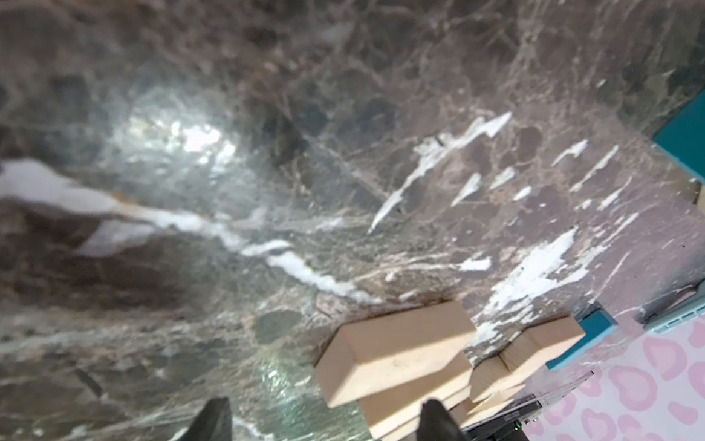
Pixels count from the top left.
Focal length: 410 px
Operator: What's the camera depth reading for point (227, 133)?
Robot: About 6.7 cm.
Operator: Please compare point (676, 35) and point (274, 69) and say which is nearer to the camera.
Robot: Point (274, 69).
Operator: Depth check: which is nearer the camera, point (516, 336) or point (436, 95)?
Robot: Point (436, 95).
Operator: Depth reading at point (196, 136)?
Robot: About 6.4 cm.
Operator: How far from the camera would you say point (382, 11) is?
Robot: About 6.4 cm.
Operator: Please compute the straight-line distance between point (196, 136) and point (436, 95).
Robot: About 4.8 cm.
